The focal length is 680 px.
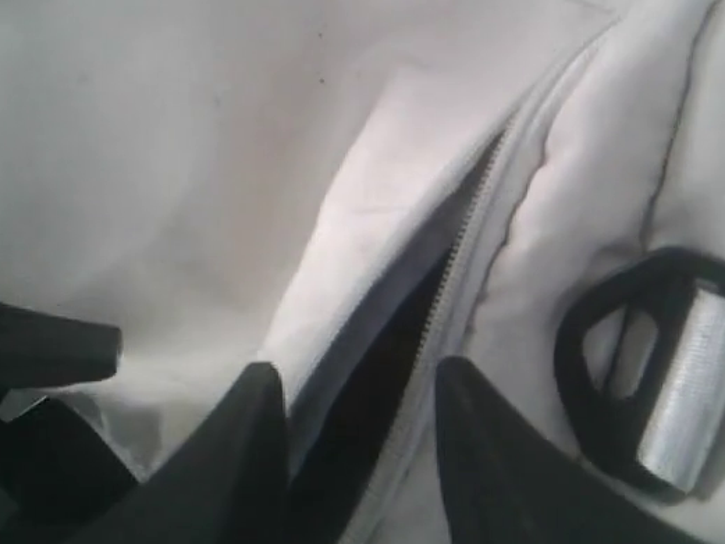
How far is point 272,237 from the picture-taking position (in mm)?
281

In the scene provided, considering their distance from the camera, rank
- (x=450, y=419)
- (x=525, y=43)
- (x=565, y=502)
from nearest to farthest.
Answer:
(x=565, y=502), (x=450, y=419), (x=525, y=43)

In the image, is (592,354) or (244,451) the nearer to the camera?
(244,451)

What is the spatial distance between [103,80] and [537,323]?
22.7 cm

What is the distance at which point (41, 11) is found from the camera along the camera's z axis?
0.289 m

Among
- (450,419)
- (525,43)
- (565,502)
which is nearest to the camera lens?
(565,502)

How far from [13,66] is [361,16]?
0.496 feet

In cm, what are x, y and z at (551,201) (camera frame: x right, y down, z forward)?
(3.5, -1.3, 12.8)

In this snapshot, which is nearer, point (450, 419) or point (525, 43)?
point (450, 419)

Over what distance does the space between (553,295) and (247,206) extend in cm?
17.2

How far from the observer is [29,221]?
28.8 centimetres

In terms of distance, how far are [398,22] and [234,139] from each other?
0.082 metres

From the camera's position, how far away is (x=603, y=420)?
0.445 feet

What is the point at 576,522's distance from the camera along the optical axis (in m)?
0.072

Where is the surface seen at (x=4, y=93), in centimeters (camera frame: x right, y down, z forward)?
(-15.4, -7.6, 28.9)

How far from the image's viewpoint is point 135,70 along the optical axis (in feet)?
0.927

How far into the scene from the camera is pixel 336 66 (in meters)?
0.280

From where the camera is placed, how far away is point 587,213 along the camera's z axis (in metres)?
0.130

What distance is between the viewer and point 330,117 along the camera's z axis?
0.280 metres

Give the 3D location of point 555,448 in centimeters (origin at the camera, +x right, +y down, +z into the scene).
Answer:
(2.4, 2.2, 8.9)

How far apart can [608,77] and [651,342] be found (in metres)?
0.051

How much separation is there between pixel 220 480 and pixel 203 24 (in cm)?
24.0

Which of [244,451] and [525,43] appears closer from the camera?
[244,451]
